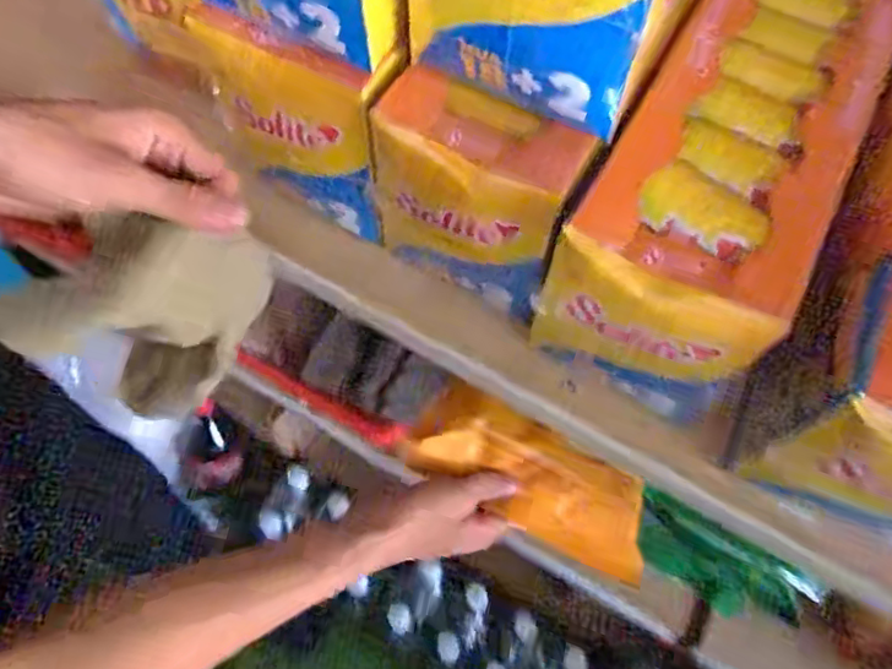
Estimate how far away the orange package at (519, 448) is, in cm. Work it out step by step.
Endpoints: (410, 429), (643, 561)
True size: about 21.1 cm
Apparent size = sqrt((643 - 410)^2 + (561 - 429)^2) = 268 px
Focal length: about 710 px
Distance = focal length * true size / apparent size = 710 * 21.1 / 268 = 55.9 cm
